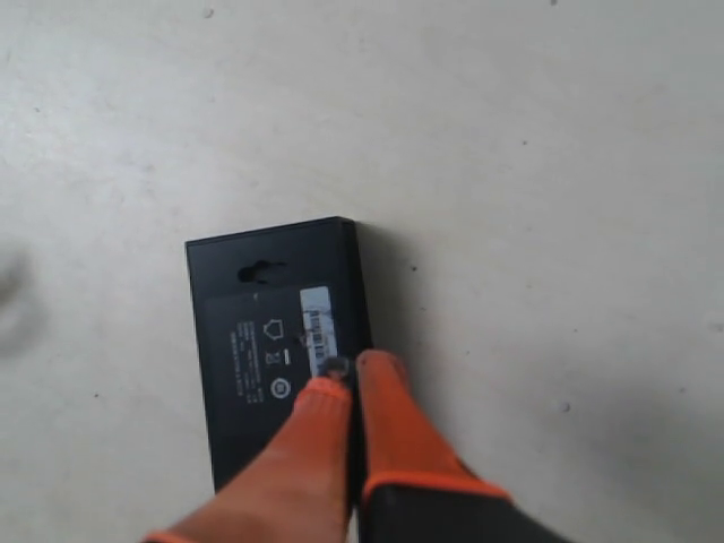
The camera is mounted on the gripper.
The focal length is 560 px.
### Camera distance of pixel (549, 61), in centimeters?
17.8 cm.

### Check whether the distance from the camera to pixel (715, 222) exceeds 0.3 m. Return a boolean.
False

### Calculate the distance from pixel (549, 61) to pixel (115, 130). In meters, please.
0.157 m.

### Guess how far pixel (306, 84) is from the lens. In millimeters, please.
196 mm.

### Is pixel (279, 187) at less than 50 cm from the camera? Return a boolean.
True

